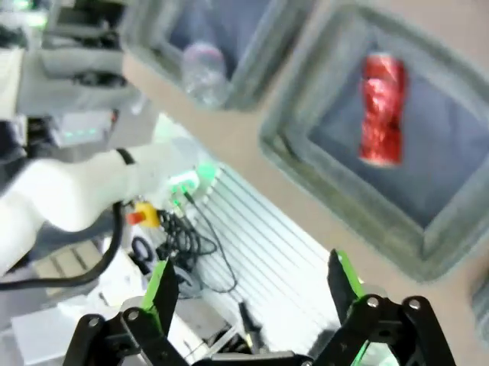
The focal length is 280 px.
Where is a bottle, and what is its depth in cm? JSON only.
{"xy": [204, 79], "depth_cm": 31.8}
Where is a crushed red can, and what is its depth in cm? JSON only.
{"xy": [384, 83], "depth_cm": 25.7}
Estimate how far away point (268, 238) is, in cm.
63.3
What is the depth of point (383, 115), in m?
0.27
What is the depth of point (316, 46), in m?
0.28
